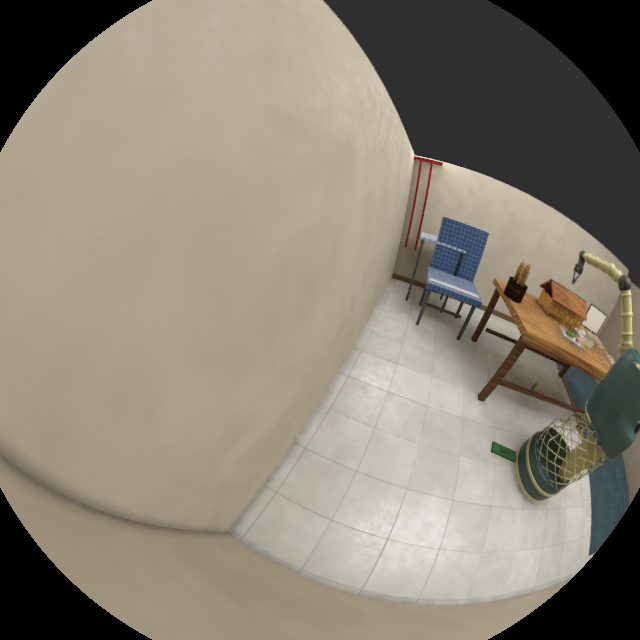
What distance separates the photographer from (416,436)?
1166 millimetres

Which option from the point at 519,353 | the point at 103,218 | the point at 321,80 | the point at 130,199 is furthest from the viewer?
the point at 519,353

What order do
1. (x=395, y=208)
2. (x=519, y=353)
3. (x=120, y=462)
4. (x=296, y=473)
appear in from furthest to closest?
(x=395, y=208) → (x=519, y=353) → (x=296, y=473) → (x=120, y=462)

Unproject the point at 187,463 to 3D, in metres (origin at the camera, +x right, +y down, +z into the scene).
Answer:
(-0.303, 0.328, 0.356)

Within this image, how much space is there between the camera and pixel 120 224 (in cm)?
15.3

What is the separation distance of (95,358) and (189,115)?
12.85 inches

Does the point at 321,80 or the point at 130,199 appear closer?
the point at 130,199

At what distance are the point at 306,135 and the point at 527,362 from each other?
9.885 feet

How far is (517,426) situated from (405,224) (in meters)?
2.715

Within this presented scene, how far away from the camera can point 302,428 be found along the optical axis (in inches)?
47.36

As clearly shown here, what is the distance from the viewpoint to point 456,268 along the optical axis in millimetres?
2086

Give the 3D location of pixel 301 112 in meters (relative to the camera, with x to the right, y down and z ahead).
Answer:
(-0.040, -0.444, 0.314)

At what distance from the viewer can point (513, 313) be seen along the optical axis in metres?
1.159

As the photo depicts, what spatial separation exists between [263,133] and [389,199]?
1.351 meters

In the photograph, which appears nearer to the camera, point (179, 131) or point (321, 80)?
point (179, 131)

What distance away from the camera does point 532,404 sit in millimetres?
1258

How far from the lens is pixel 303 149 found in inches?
15.04

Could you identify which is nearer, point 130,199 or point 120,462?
point 130,199

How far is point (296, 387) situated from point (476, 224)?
2.934m

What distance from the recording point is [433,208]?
2341mm

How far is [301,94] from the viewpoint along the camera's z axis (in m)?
0.282

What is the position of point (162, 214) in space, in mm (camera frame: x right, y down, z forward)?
(-196, -131, 199)

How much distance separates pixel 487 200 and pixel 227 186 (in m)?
3.107
